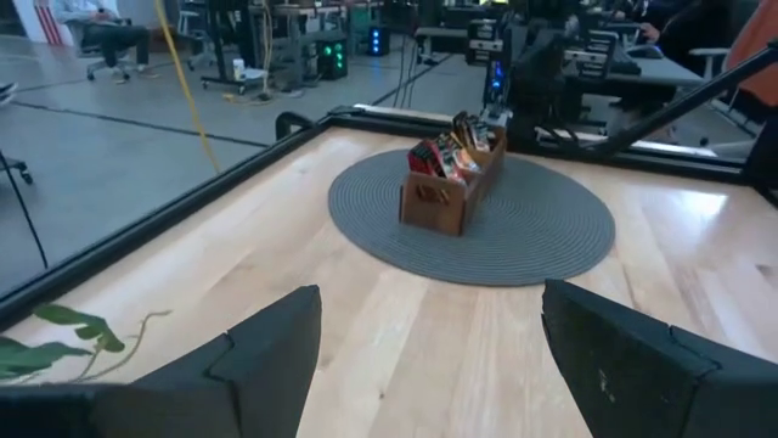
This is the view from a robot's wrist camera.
[request] How far away from the fingertips is the small leafy plant?
[reply] 0.21 meters
